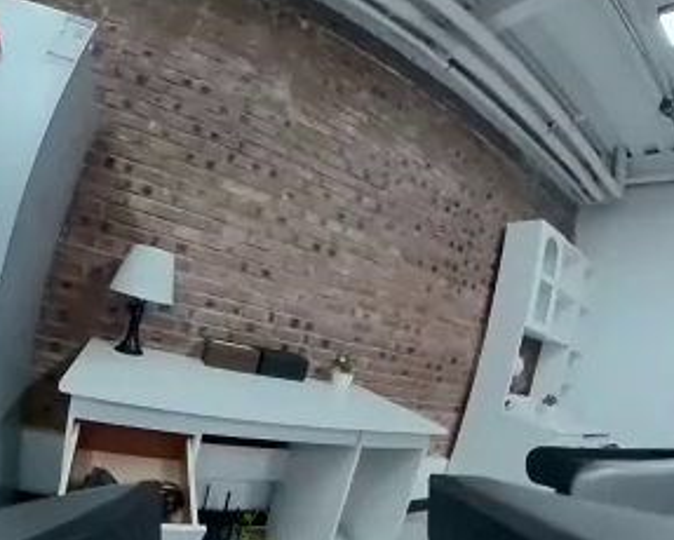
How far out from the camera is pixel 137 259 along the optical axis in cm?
102.5

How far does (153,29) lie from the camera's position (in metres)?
1.208

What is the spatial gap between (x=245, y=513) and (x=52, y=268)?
1.271 meters

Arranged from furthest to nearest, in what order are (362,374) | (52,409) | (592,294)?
1. (592,294)
2. (362,374)
3. (52,409)

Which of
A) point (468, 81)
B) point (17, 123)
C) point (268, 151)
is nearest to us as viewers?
point (17, 123)

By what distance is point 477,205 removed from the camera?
2.220 meters

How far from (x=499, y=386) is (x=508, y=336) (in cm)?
30.3

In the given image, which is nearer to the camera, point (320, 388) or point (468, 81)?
point (320, 388)

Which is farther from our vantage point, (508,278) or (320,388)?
(508,278)

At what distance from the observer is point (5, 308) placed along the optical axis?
60.3 centimetres

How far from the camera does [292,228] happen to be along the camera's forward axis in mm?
1530

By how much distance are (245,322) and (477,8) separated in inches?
84.81

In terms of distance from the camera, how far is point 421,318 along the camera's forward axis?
194.0 centimetres

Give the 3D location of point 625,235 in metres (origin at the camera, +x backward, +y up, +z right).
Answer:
(-2.572, 0.337, 2.419)

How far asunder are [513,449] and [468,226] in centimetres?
134.9

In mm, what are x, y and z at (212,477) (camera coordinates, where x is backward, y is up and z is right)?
(-1223, -832, -496)

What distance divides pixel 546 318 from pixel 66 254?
2537mm

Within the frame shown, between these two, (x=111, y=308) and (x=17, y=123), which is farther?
(x=111, y=308)

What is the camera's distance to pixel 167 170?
4.118ft

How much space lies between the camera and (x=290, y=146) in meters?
1.525

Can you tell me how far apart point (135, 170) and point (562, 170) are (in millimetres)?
2896

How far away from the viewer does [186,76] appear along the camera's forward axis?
1.287 m

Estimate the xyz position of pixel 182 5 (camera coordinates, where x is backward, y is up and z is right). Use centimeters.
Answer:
(-126.5, 114.2, -63.0)
